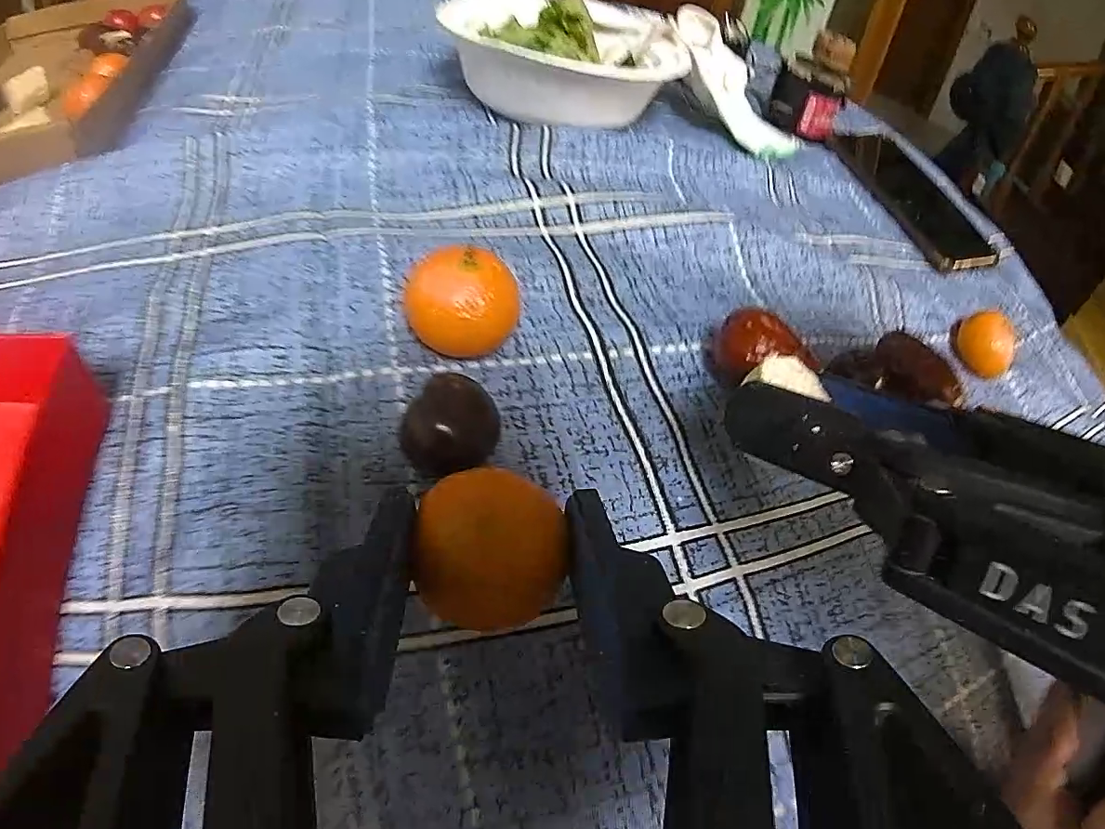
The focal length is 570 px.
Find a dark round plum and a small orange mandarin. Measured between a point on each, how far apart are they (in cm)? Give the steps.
Dark round plum: at (450, 423), depth ≈ 14.7 cm
Small orange mandarin: at (492, 548), depth ≈ 10.6 cm
Difference in the image plane ≈ 2.2 cm
Depth difference = 14.7 − 10.6 = 4.1 cm
Straight-line distance = √(difference in the image plane² + depth difference²) = √(2.2² + 4.1²) = 4.7 cm
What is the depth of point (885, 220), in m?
0.31
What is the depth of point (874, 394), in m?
0.14
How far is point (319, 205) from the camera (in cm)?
23.1
